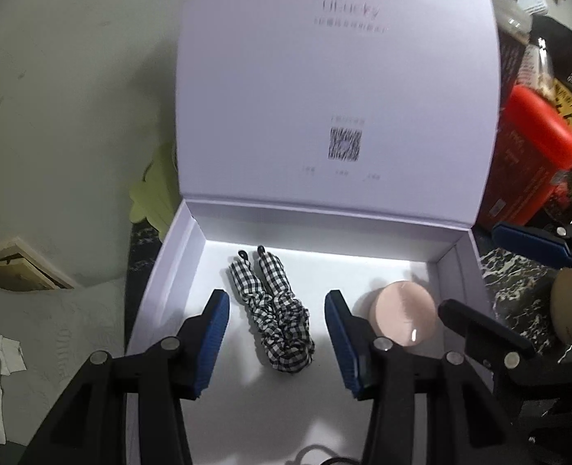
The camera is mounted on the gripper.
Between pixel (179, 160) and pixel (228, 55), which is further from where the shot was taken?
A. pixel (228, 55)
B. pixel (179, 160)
B
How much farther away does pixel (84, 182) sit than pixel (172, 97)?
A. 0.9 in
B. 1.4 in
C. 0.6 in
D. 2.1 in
D
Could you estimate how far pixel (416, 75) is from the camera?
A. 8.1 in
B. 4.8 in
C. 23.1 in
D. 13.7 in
B
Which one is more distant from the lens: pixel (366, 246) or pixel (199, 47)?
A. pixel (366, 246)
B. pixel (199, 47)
A
